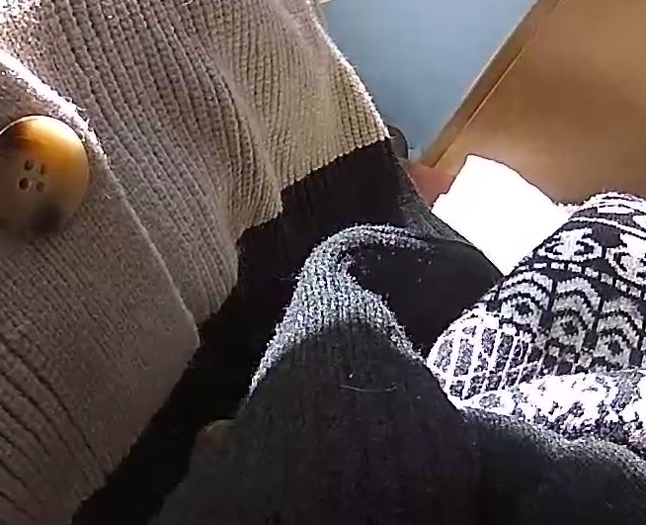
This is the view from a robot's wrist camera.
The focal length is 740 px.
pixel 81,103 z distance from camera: 15.1 centimetres
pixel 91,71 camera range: 15.5 centimetres
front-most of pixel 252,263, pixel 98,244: pixel 98,244
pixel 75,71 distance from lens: 15.0 centimetres
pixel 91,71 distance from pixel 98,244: 4.0 centimetres
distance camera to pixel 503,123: 46.9 centimetres
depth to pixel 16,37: 13.7 centimetres
